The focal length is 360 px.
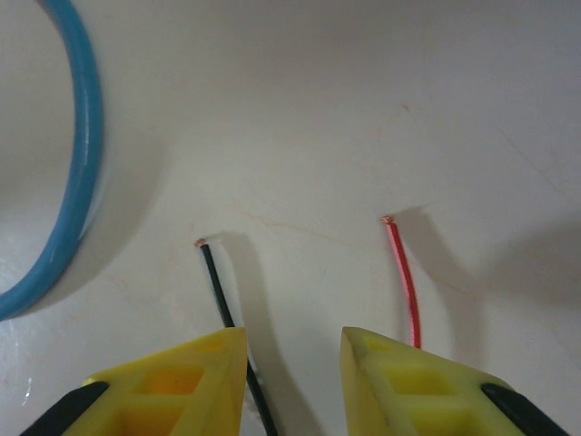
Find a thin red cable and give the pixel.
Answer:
(404, 281)

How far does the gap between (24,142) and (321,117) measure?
10.7 cm

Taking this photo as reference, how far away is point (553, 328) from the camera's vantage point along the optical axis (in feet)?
0.343

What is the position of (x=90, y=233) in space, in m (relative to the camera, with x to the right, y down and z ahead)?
(-0.069, 0.006, 0.124)

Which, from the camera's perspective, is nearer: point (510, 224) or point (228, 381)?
point (228, 381)

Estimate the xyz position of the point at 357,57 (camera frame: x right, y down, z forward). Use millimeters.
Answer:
(22, -51, 114)

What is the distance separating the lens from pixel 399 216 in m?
0.111

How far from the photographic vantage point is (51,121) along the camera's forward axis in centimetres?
12.7

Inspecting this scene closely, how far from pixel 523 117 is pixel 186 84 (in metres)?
0.108

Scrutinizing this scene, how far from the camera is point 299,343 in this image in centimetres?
11.4

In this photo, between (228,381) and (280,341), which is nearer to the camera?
(228,381)

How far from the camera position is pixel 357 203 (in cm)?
11.3

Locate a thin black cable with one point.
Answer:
(214, 281)

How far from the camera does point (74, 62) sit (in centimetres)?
12.3

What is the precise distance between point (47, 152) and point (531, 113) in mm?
161

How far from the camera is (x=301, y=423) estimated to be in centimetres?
11.4

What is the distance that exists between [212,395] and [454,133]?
0.323 feet

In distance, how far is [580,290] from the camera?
10.4cm
